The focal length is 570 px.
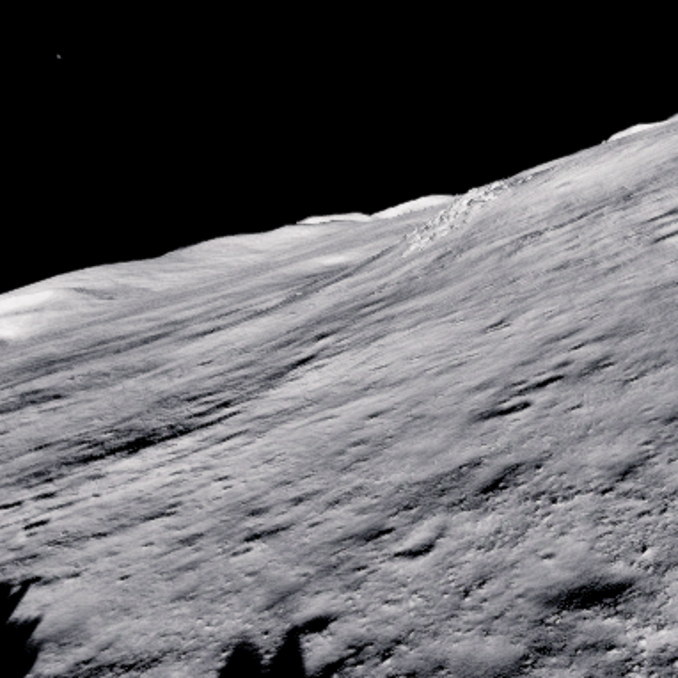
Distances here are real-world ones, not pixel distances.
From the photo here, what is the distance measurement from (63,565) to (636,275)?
1715 cm

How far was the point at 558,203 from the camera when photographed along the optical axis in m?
32.7

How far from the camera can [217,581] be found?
10.7 m

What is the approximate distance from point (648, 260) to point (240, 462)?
1399cm

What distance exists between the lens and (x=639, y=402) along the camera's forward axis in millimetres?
10280

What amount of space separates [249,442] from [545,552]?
11018 millimetres

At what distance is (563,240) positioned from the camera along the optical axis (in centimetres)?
2470

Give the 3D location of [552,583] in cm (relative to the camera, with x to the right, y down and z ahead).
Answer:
(279, 315, 729)

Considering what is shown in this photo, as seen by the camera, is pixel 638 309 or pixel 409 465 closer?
pixel 409 465

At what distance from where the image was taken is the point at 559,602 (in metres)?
6.97

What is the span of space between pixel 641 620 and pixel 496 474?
400 cm

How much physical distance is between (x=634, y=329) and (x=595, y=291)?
3.85 meters

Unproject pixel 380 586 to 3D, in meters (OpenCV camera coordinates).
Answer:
(0.67, 3.72, 8.72)

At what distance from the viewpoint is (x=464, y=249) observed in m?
33.3

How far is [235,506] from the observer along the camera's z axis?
13.6 m

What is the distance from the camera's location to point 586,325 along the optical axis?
14833 millimetres

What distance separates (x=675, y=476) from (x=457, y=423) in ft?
17.5

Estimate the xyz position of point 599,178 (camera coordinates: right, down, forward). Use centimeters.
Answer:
(1602, -986, 3324)

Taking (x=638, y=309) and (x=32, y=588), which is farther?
(x=638, y=309)

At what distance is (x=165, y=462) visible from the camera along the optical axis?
1882 centimetres

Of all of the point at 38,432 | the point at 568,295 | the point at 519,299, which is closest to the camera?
the point at 568,295

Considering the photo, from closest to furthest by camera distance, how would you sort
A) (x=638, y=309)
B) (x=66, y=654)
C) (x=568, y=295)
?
(x=66, y=654)
(x=638, y=309)
(x=568, y=295)

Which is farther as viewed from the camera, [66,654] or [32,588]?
[32,588]
